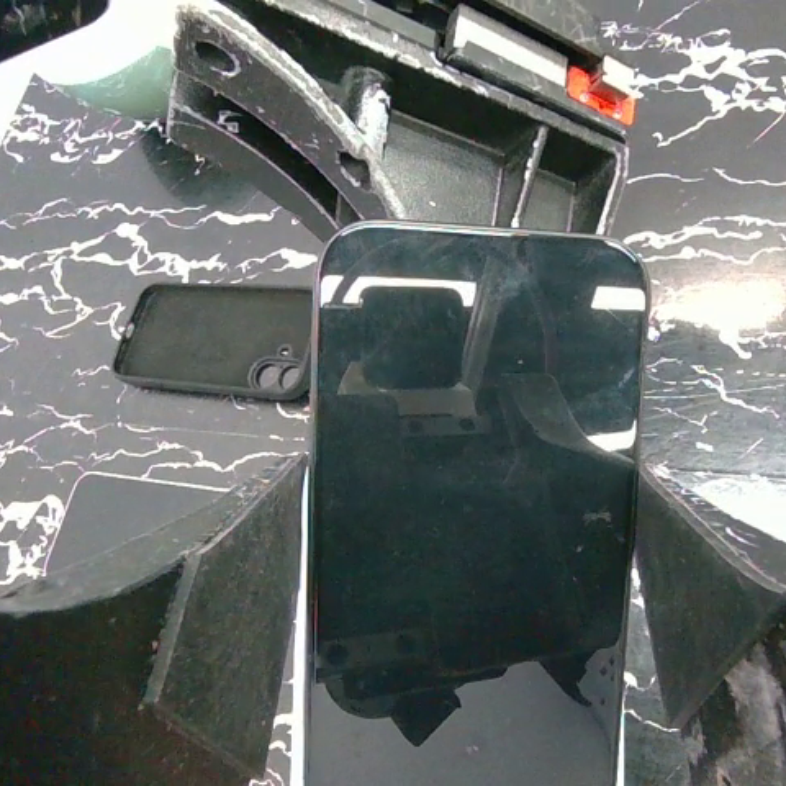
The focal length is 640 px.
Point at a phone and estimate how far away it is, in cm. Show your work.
Position in the image: (475, 367)
Opposite edges: (310, 502), (634, 518)
Apparent size = √((634 − 310)² + (518 − 502)²) = 324 px
Real size ≈ 7.0 cm
Distance = focal length × real size ÷ apparent size = 640 × 7.0 ÷ 324 = 13.8 cm
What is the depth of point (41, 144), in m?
0.559
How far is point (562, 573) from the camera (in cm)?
13.8
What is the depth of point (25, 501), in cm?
42.5
